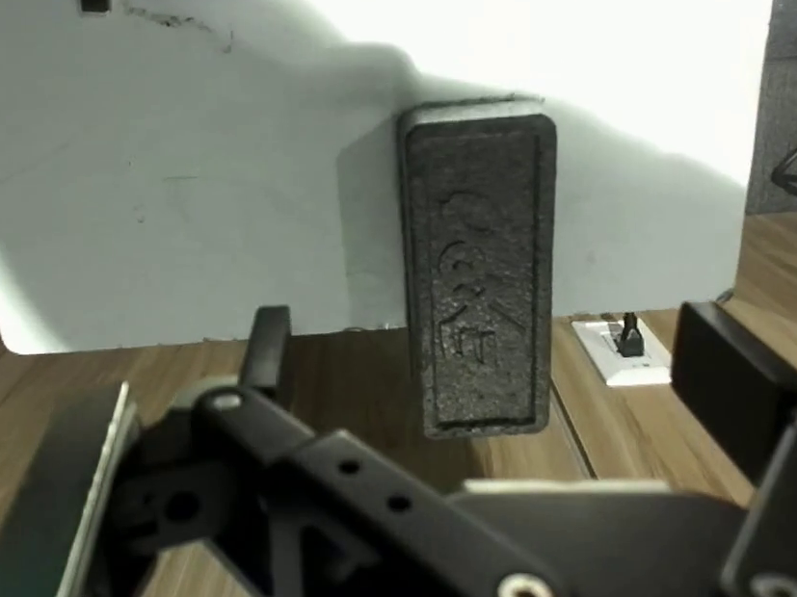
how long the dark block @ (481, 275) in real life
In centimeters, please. Looks like 12.4 centimeters.
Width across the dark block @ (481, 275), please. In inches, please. I'd estimate 2.0 inches.
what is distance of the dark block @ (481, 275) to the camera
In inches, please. Looks like 9.7 inches.
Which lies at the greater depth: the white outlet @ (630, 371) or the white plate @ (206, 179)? The white outlet is further.
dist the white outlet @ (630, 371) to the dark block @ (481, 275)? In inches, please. Estimated: 23.0 inches.
